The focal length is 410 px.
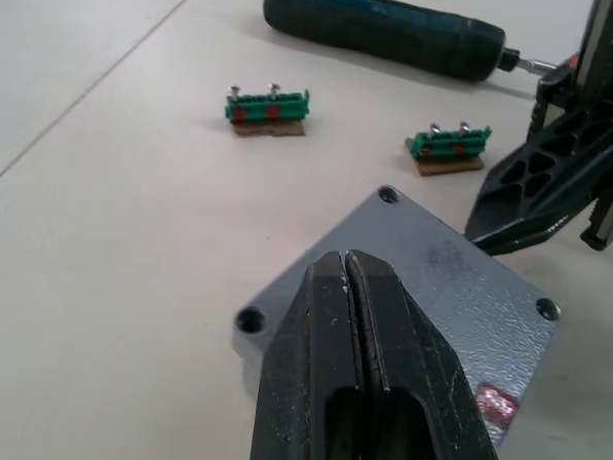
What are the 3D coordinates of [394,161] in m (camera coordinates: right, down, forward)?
(0.053, -0.041, 0.243)

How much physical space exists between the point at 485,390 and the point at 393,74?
9.74 inches

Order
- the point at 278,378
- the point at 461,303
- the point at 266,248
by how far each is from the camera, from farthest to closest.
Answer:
the point at 266,248
the point at 461,303
the point at 278,378

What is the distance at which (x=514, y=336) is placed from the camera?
117 mm

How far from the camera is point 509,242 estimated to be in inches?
5.46

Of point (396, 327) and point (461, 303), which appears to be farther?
point (461, 303)

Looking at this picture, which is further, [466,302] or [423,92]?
[423,92]

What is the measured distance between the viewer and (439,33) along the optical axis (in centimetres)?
27.7

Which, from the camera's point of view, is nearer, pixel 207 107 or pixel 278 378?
pixel 278 378

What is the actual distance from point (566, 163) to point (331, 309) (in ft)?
0.358

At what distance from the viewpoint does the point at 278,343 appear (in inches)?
2.64

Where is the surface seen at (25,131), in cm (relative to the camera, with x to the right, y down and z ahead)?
(-15.6, -5.4, 22.1)

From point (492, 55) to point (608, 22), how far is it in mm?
159

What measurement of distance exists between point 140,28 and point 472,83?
252 mm

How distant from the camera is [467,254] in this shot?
130mm

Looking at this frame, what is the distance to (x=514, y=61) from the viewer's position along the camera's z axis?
287 millimetres

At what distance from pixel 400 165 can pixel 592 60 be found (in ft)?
0.371

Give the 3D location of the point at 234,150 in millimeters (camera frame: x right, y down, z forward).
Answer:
(-41, -45, 231)

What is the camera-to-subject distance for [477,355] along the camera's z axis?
112 millimetres

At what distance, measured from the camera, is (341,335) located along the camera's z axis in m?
0.064

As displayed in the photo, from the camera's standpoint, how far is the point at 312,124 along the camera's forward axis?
253mm

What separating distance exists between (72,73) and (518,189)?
0.266 m

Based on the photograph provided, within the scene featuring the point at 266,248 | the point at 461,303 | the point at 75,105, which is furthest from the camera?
the point at 75,105
